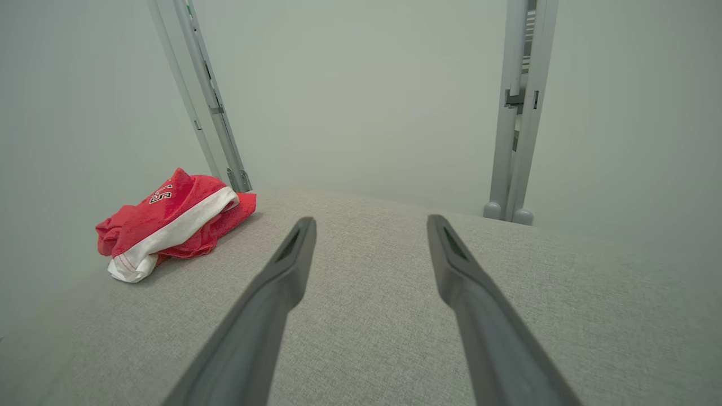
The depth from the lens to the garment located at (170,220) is 361 mm.
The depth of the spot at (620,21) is 429 mm.
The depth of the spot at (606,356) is 204 mm.
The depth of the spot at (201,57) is 999 mm.
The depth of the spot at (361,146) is 831 mm.
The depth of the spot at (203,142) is 1042 mm.
